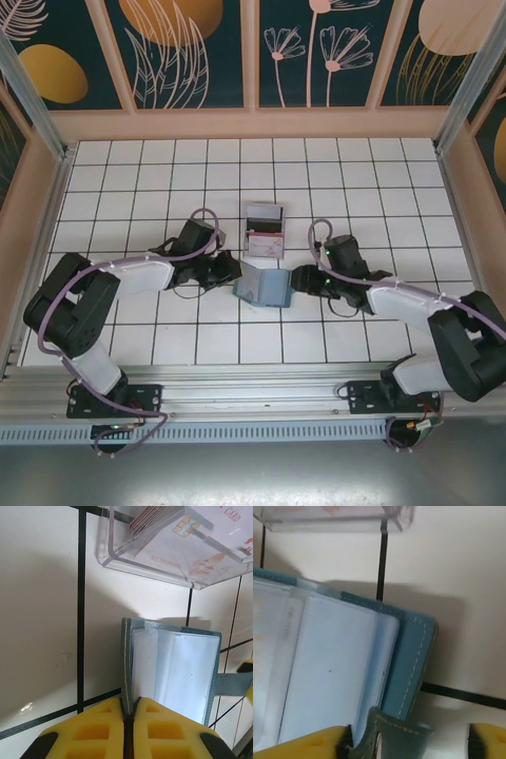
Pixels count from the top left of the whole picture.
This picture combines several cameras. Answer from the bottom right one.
Question: Report the depth value at the spot at pixel <469, 548>.
A) 309 mm
B) 74 mm
C) 192 mm
D) 119 mm
Answer: D

Question: How far back from the lens is the spot at pixel <406, 526>?
A) 137 mm
B) 276 mm
Answer: A

Question: Is the spot at pixel <466, 560> less than 80 mm away from where the picture was taken?
A) No
B) Yes
Answer: A

Question: I need the actual distance from the spot at pixel <469, 548> to the spot at pixel <376, 690>, not the on-screen one.
A) 67 mm
B) 32 mm
Answer: A

Question: Give me the depth of the spot at pixel <356, 682>.
A) 130 mm
B) 71 mm
Answer: A

Question: What's the camera depth reading for the spot at pixel <267, 596>?
A) 318 mm
B) 170 mm
Answer: B

